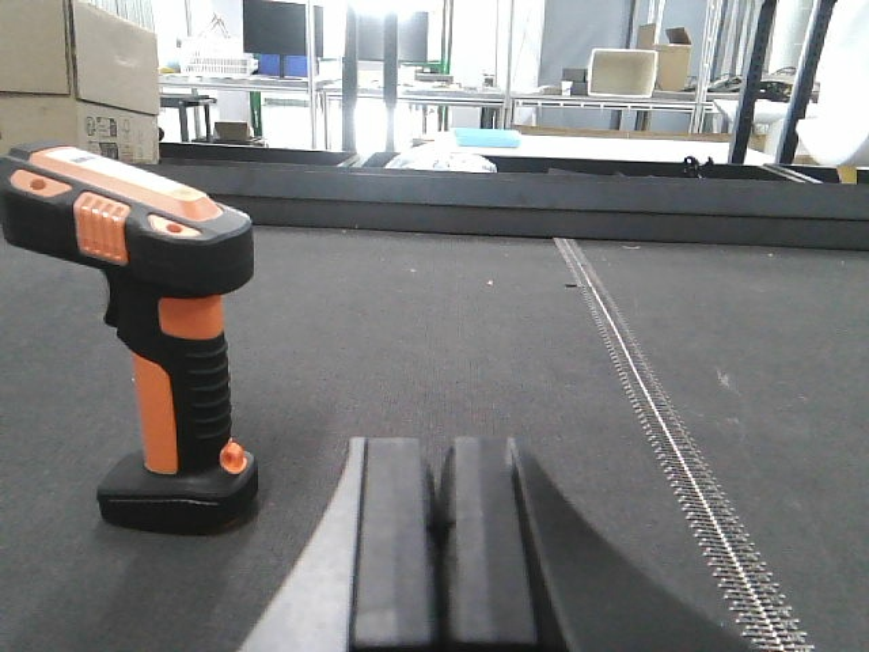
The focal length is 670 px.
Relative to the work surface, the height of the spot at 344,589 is 173 millimeters.
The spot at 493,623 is 172 millimeters above the work surface.
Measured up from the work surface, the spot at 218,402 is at 62 millimeters.
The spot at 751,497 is 0 millimeters above the work surface.
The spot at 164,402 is 66 millimeters above the work surface.
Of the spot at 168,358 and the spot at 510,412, the spot at 168,358 is higher.
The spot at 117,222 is 160 millimeters above the work surface.
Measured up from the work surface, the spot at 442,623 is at 171 millimeters.
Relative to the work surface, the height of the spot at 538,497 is 172 millimeters.
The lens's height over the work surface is 232 millimeters.
